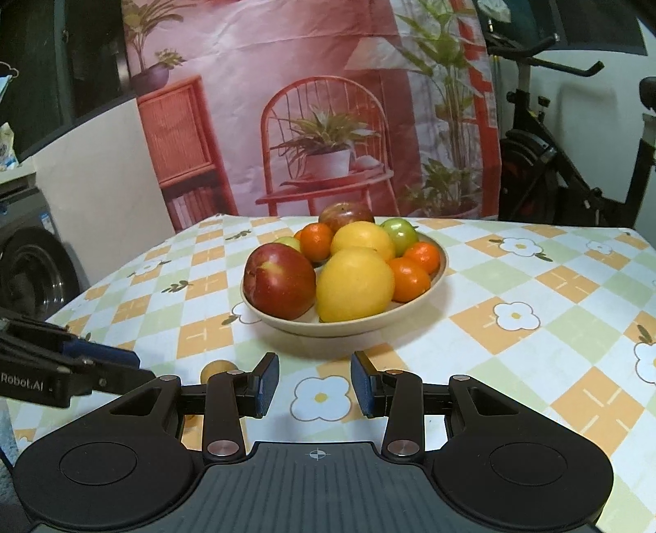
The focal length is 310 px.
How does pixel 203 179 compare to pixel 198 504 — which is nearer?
pixel 198 504

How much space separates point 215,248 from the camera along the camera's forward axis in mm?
485

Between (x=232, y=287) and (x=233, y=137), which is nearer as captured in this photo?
(x=232, y=287)

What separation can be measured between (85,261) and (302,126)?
43.61 inches

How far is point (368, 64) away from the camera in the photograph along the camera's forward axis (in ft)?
2.54

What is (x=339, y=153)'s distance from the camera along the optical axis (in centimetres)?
89.9

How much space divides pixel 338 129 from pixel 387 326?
0.82m

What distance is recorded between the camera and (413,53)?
0.77m

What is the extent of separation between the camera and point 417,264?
242mm

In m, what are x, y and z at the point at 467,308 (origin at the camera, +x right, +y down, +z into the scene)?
(0.126, 0.018, 0.230)

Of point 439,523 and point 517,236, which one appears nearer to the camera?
point 439,523

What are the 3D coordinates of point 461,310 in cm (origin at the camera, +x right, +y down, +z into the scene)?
(12.1, 1.9, 23.1)

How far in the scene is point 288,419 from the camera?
176 millimetres

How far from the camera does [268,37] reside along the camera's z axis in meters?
0.68

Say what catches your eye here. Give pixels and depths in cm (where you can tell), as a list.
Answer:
- washing machine (32, 262)
- printed backdrop (328, 103): 81.7 cm

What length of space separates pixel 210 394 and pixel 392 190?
1.03m

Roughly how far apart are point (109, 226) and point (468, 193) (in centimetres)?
149.0

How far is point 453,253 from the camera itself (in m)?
0.32
